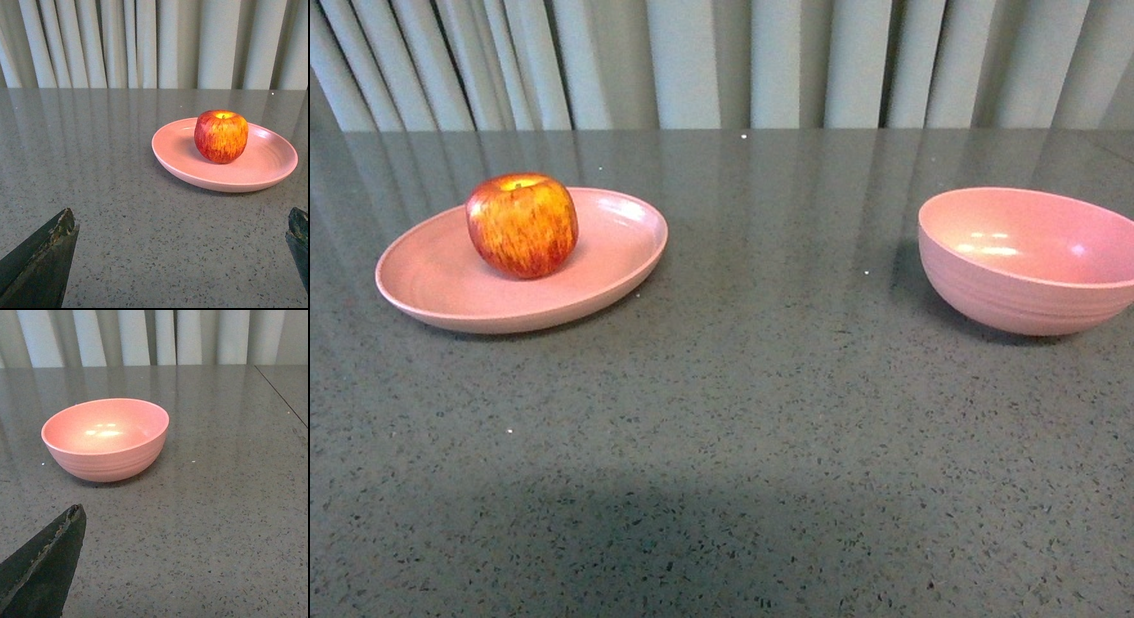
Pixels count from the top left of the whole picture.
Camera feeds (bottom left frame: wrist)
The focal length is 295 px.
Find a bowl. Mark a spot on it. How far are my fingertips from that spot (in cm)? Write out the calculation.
Where the fingertips would meet: at (194, 510), depth: about 10.0 cm
Bowl: at (106, 438), depth: about 39.5 cm
Ahead = object depth - fingertip depth = 39.5 - 10.0 = 29.5 cm
Right of the fingertips: about -9.5 cm
Down from the fingertips: about -3.0 cm
Total distance = sqrt(ahead^2 + right^2 + down^2) = sqrt(29.5^2 + (-9.5)^2 + (-3.0)^2) = 31.1 cm
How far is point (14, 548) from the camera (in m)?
0.24
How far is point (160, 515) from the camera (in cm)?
27.4
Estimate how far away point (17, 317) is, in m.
0.68
